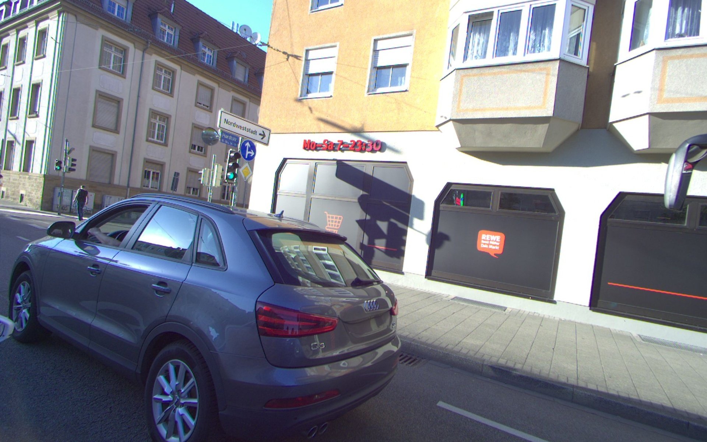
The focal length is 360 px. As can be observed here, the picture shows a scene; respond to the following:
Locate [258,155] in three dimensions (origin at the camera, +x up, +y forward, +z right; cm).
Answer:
(252, 1270, -338)

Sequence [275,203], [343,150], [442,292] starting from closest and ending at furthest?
1. [442,292]
2. [343,150]
3. [275,203]

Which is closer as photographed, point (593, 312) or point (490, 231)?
point (593, 312)

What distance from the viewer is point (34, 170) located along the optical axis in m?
21.7

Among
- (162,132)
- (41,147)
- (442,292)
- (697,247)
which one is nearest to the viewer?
(697,247)

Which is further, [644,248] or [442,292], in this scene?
[442,292]

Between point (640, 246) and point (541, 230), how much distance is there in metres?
1.83

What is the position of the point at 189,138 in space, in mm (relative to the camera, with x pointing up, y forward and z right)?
(6899, 28143, -12794)

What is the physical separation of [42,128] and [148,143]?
5715mm

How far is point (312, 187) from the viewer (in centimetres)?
1155

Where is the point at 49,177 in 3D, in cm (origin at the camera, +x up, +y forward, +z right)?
(298, 2102, -1770)

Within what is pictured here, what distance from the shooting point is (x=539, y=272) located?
8302mm

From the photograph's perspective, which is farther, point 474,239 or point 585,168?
point 474,239

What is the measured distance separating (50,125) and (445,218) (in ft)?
77.9

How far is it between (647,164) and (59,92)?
2765 cm

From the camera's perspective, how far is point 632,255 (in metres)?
7.49

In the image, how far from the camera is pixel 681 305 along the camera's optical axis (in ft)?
23.2

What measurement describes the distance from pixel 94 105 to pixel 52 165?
432 centimetres

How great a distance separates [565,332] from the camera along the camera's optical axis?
6.72 meters

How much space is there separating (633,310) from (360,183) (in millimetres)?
7000

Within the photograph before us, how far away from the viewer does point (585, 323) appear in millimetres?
7747

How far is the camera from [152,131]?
2598 cm

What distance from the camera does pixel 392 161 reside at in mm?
10137
